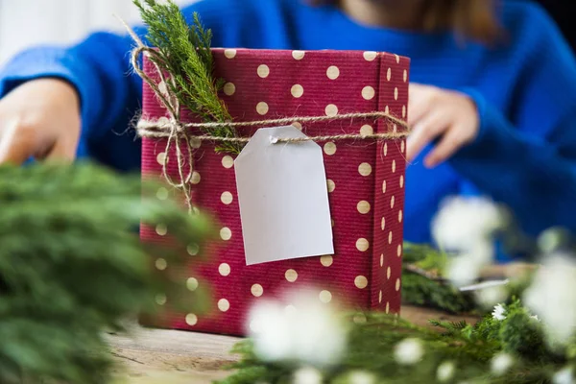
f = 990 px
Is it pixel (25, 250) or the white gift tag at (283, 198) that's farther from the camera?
the white gift tag at (283, 198)
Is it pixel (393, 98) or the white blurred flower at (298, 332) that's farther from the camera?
pixel (393, 98)
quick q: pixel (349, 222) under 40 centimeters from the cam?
no
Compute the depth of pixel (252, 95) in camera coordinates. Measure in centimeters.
64.7 centimeters
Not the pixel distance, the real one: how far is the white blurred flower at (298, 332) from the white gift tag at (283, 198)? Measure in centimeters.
14.7 centimeters
